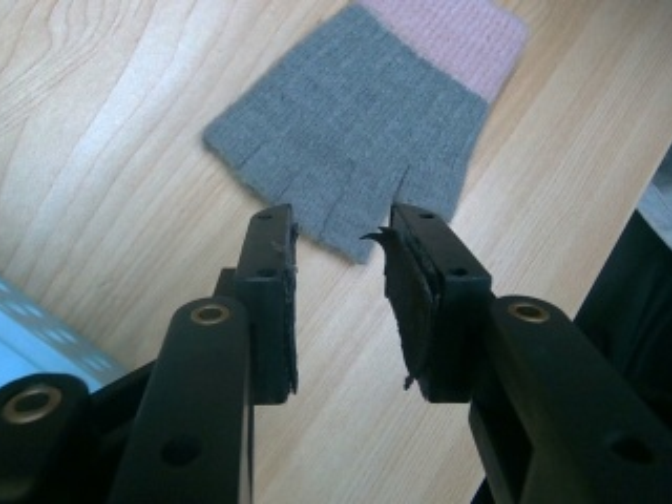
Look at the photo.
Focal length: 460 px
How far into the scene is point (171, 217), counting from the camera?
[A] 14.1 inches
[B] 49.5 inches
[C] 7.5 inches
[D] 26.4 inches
[C]
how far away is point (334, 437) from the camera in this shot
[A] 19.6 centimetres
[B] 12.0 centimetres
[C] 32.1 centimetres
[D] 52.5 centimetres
[A]
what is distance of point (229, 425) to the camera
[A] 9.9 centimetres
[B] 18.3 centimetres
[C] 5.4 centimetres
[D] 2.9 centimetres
[C]
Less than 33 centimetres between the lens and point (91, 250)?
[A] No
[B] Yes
[B]
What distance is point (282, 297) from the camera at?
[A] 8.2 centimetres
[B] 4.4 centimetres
[A]
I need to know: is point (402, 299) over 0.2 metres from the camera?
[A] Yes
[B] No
[B]
